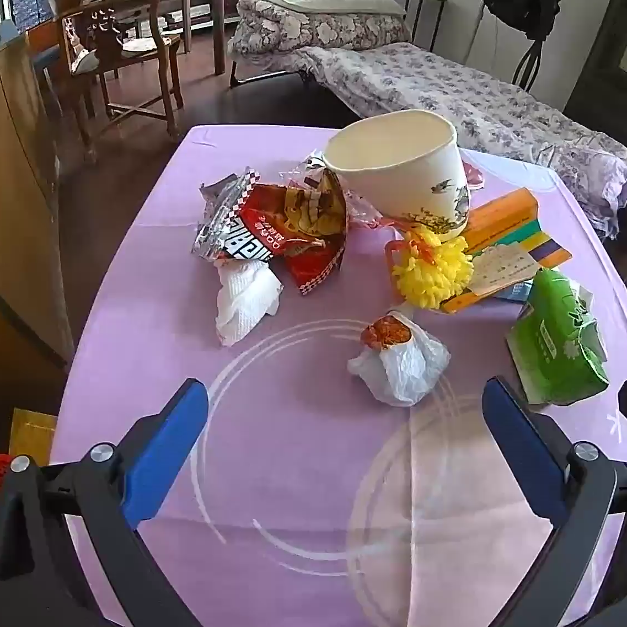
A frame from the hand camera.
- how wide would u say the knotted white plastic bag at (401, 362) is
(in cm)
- approximately 5.1 cm
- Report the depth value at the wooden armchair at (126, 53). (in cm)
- approximately 79.3 cm
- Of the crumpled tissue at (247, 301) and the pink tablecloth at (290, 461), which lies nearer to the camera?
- the pink tablecloth
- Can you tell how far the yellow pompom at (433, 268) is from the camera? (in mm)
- approximately 185 mm
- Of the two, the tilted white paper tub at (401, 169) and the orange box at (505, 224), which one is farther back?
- the orange box
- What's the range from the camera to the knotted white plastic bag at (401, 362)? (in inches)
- approximately 6.7 in
